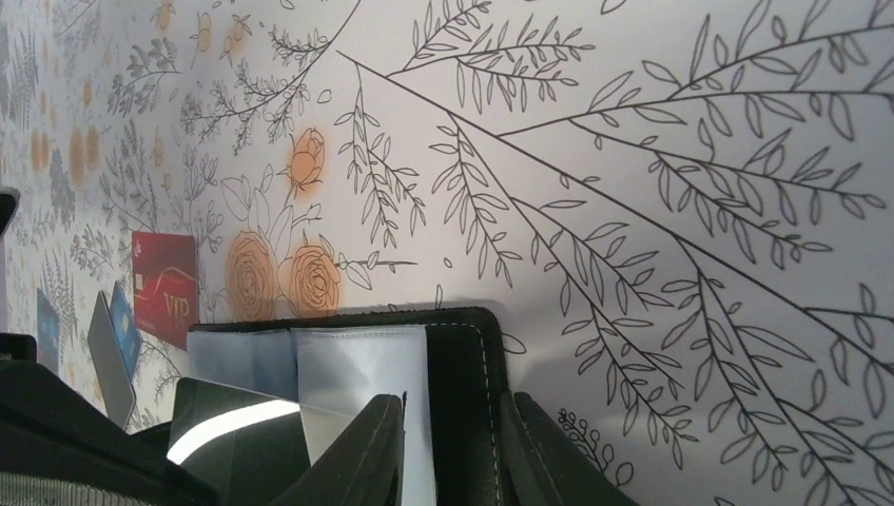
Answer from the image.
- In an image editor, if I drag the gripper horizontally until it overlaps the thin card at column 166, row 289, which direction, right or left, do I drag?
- Left.
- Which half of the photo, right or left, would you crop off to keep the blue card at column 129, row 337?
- Right.
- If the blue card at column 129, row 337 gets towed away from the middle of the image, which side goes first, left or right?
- Left.
